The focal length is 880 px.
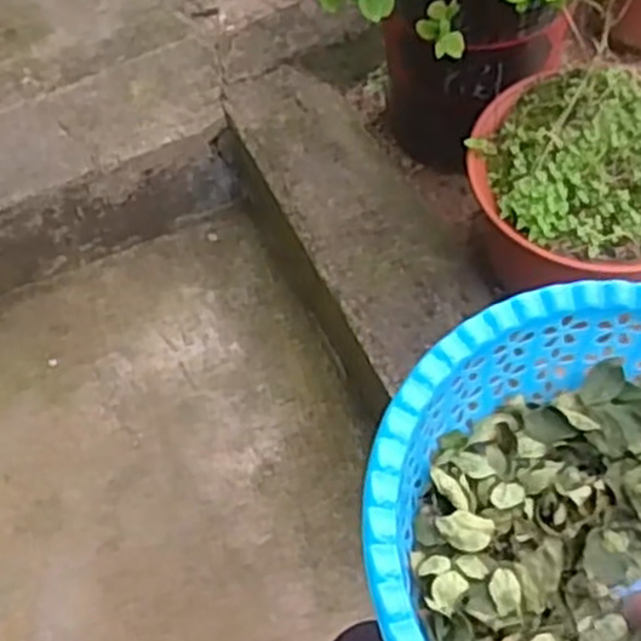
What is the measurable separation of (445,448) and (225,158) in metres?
0.952

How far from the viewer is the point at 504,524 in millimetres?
604

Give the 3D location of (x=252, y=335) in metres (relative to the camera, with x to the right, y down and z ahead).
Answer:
(-0.117, 0.024, 1.492)

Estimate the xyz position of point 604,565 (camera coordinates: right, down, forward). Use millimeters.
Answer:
(194, 168, 617)

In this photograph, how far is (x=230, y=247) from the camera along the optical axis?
1577mm

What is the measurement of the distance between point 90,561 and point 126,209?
23.13 inches

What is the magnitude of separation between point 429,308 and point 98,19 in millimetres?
2006

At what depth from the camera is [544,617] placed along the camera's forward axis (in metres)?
0.600

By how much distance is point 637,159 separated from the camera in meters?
1.061

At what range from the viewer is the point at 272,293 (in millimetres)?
1525

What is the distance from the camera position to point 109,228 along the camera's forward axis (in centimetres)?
151.7

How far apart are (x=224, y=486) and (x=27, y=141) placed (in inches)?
25.47

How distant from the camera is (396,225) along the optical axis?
4.164ft

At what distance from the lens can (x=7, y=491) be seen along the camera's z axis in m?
1.381

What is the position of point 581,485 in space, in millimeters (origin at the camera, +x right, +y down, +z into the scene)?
(182, 115, 628)

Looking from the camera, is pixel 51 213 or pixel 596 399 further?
pixel 51 213

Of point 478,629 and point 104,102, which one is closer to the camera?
point 478,629

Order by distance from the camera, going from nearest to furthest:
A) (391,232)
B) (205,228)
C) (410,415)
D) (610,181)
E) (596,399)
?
(410,415) → (596,399) → (610,181) → (391,232) → (205,228)

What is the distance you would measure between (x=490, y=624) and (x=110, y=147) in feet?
3.503

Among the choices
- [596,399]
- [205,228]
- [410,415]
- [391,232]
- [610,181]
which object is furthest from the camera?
[205,228]

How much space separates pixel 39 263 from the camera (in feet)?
4.979

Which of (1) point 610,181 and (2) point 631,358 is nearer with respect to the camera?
(2) point 631,358

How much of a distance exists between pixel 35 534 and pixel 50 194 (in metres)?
0.538
